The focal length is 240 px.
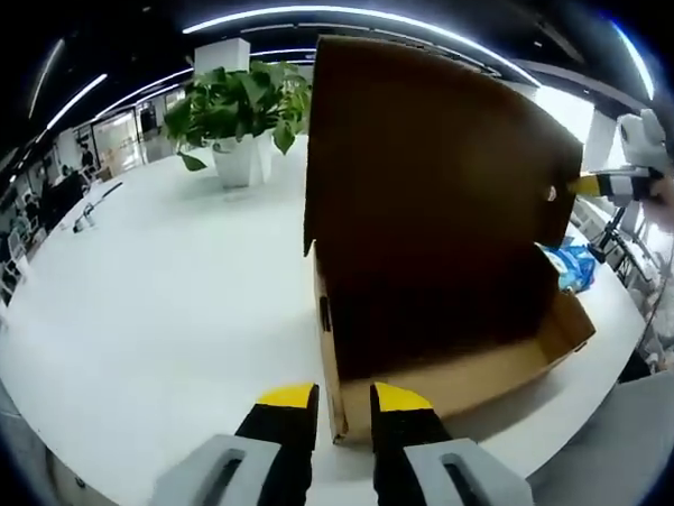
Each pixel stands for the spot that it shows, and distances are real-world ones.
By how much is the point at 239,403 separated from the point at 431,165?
0.268m

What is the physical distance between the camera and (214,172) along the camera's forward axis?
1.986 feet

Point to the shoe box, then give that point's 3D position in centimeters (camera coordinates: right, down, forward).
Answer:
[458, 383], at (12.1, 12.7, 18.7)

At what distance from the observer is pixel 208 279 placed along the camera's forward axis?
11.24 inches

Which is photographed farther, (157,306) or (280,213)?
(280,213)

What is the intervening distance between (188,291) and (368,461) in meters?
0.287

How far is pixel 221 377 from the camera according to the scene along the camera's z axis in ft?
0.615

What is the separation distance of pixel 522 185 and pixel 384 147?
0.167 metres

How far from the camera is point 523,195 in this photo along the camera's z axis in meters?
0.199

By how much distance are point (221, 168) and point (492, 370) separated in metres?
0.613

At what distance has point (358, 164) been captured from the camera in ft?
0.559

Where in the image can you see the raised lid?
[424, 185]

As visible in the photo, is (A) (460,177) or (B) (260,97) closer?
(A) (460,177)

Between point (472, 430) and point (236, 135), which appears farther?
point (236, 135)

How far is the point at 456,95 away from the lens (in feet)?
0.476

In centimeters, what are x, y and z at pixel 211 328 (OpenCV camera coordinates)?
(-14.3, 8.1, 23.0)

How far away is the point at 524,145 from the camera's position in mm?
170

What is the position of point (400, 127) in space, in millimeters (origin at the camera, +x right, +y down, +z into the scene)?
(48, -99, 161)

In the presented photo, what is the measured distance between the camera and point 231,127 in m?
0.374

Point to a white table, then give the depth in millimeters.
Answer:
[166,320], 230 millimeters
